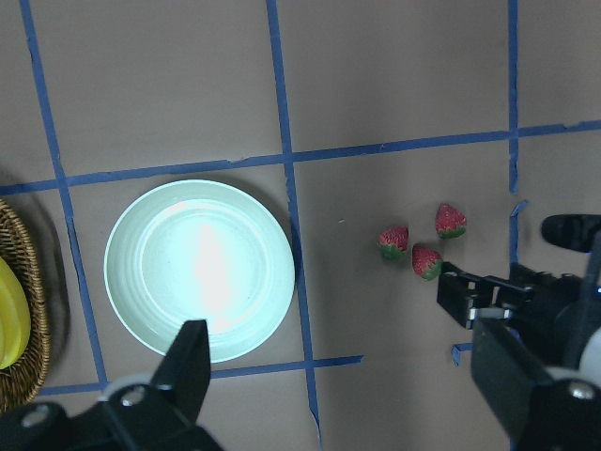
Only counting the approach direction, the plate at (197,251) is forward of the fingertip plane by 0.30 metres.
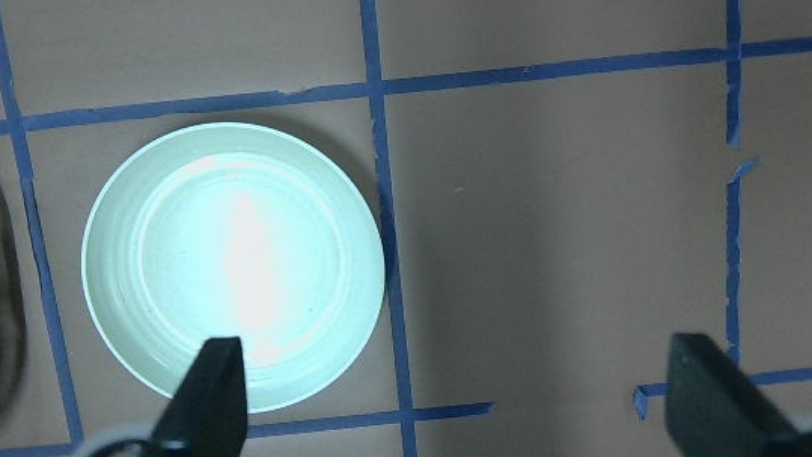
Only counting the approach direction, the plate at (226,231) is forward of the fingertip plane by 0.31 metres.
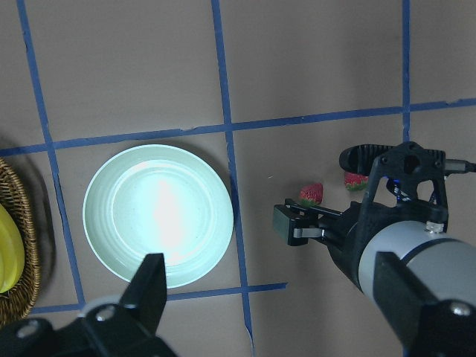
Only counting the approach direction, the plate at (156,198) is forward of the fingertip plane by 0.30 metres.
